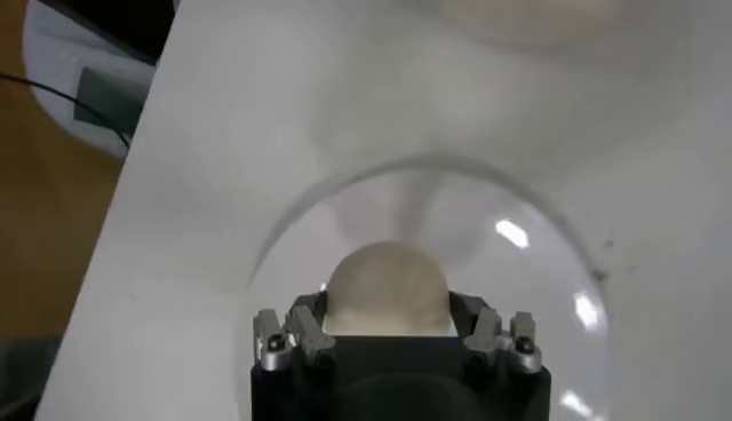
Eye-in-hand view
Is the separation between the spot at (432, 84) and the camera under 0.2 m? No.
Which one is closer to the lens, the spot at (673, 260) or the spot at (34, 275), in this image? The spot at (673, 260).
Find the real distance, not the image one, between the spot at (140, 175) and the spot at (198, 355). 0.17 m.
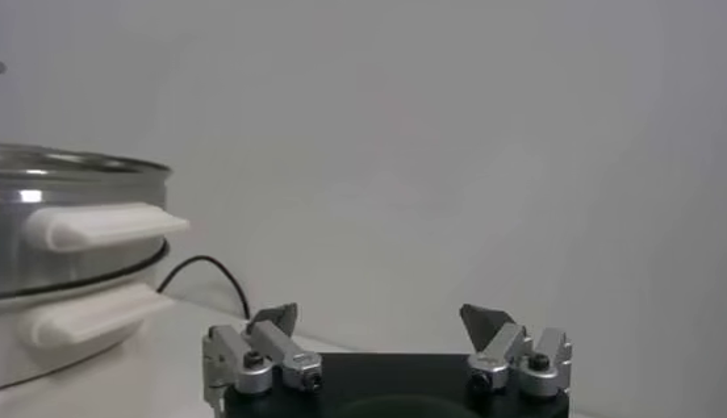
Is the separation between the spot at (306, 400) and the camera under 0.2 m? Yes.
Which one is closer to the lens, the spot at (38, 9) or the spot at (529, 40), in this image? The spot at (529, 40).
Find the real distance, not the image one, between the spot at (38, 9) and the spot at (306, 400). 0.91 m.
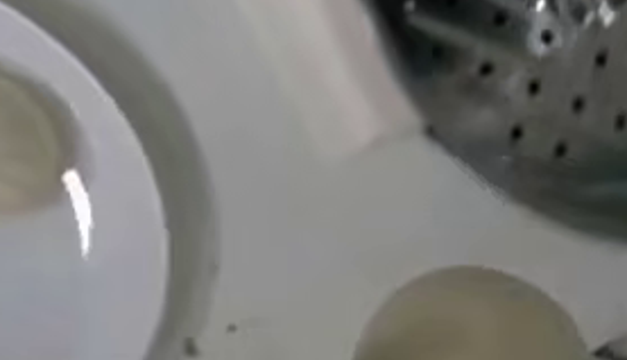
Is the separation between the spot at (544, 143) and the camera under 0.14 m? No.
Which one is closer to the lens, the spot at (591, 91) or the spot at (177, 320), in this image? The spot at (591, 91).
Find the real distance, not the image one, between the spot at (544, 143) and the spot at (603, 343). 0.27 m.
